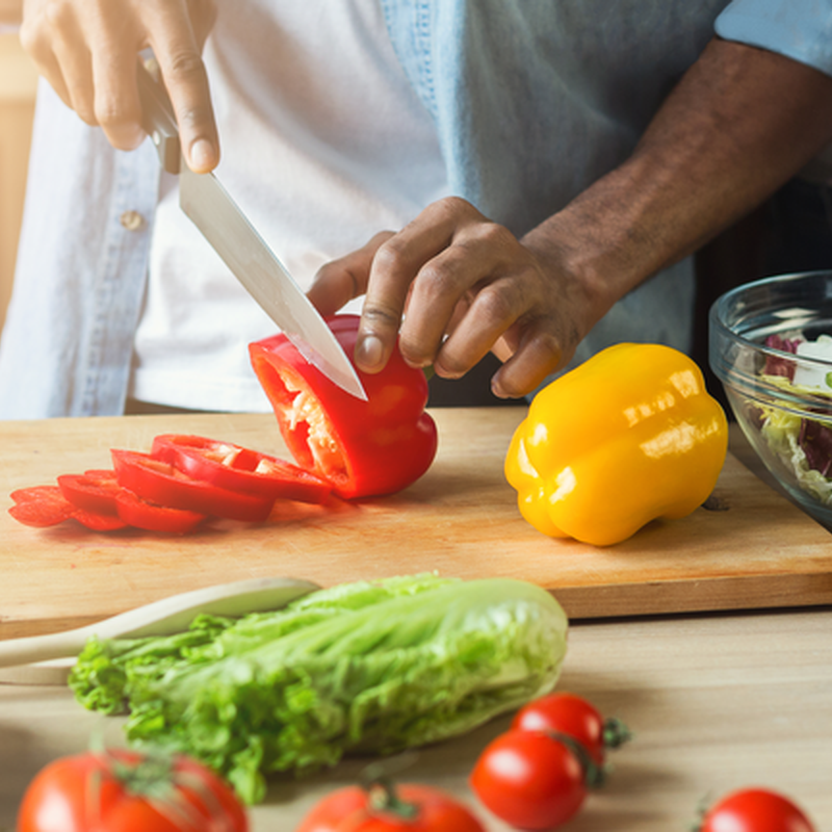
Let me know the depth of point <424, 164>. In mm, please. Its depth is about 966 millimetres.
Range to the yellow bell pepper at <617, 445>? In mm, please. About 692 millimetres from the camera.
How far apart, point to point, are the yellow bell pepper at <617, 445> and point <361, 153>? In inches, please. Around 14.4 inches.
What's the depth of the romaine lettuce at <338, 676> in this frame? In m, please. 0.508 metres, roughly.
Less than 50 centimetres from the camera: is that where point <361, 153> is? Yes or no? No
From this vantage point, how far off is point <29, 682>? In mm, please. I'd say 572 millimetres.
